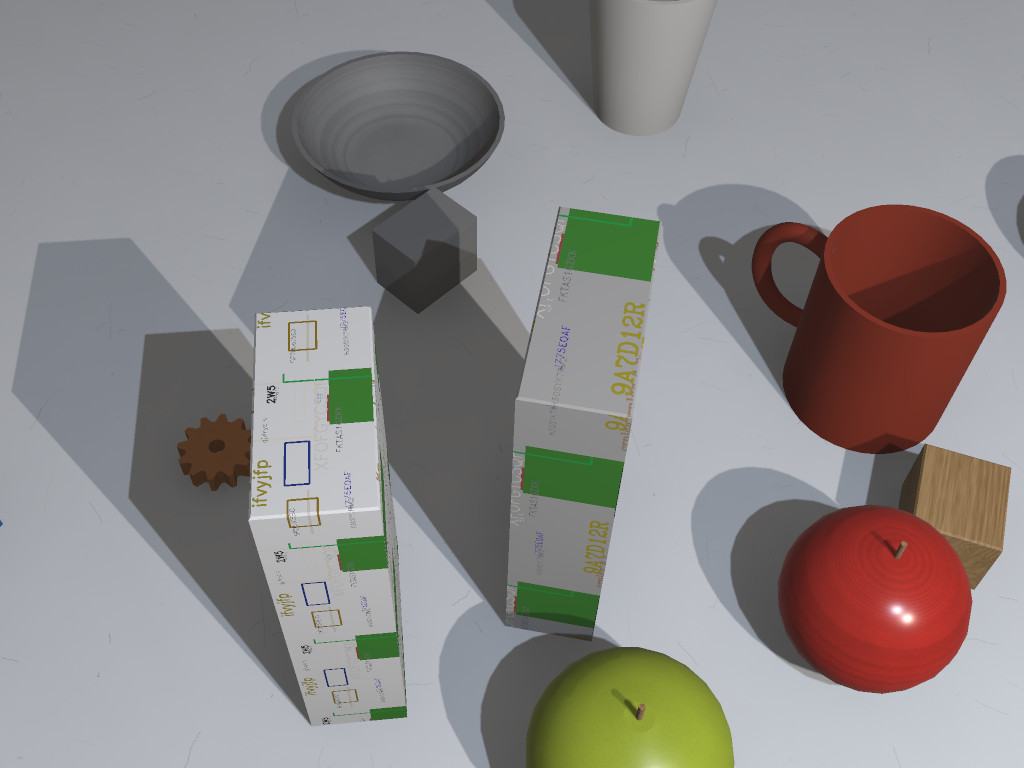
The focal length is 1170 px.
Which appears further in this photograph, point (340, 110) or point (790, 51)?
point (790, 51)

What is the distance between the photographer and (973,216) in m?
0.695

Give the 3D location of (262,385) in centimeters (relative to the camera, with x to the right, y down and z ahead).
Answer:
(-8.3, 0.1, 39.2)

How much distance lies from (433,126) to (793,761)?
427 millimetres

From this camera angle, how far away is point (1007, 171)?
71.9 centimetres

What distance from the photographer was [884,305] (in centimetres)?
61.9

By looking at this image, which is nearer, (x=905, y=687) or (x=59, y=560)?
(x=905, y=687)

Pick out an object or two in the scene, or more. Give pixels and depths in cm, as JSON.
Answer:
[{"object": "box", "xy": [576, 417], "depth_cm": 39.3}]

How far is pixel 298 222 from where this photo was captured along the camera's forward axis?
0.679 meters

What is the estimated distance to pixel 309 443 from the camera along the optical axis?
37.8cm

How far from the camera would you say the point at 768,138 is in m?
0.732

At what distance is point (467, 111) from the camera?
0.718 metres

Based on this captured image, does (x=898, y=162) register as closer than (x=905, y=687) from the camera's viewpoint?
No

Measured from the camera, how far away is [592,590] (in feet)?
1.600

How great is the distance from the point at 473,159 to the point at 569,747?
379 millimetres

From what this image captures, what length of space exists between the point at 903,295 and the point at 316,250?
321 mm

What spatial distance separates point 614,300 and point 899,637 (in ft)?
0.595

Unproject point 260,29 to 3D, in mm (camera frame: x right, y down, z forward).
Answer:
(-168, -237, 786)
